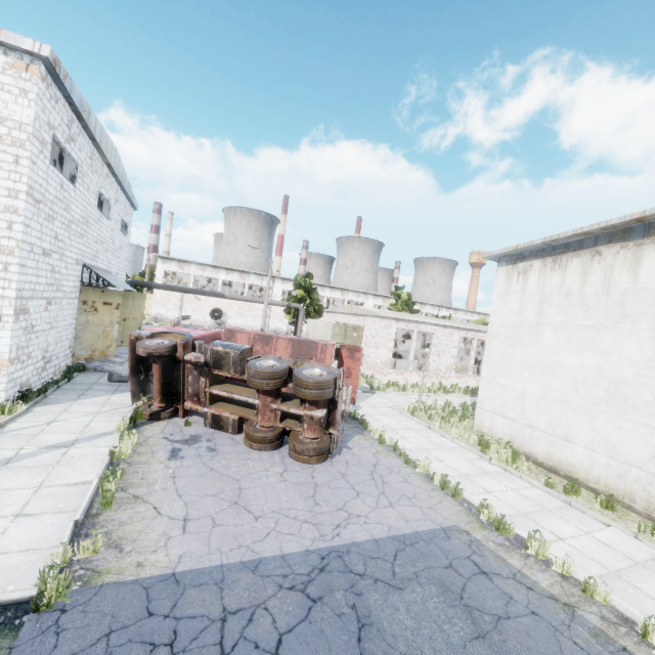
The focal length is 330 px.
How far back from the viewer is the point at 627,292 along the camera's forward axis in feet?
33.2

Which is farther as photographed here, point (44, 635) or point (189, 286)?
point (189, 286)

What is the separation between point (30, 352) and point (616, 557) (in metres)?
18.1

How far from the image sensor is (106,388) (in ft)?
47.0

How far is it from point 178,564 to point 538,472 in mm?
11652

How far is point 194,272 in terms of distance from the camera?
1959 inches

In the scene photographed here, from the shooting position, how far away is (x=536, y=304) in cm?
1273

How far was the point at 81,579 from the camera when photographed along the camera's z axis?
16.1 ft

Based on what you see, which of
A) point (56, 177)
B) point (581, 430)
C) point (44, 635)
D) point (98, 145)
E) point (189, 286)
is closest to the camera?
point (44, 635)

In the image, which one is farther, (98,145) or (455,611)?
(98,145)

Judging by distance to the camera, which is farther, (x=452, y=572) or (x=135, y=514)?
(x=135, y=514)

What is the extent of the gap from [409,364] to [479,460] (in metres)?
13.5

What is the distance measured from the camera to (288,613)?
4.82 meters

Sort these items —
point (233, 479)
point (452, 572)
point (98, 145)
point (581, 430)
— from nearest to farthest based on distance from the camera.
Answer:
point (452, 572)
point (233, 479)
point (581, 430)
point (98, 145)

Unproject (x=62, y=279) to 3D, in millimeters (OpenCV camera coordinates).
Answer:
(-11246, -2023, 13922)

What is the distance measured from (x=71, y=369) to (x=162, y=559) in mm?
13683

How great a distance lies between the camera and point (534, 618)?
532 centimetres

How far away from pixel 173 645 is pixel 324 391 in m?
5.94

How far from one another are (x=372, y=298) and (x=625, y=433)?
5302 cm

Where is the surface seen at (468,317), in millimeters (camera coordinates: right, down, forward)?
(30884, -2134, 71875)

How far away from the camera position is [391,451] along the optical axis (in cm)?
1153

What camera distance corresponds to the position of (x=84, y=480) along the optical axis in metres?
7.28

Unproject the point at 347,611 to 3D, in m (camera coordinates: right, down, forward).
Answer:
(0.30, 4.27, 4.92)
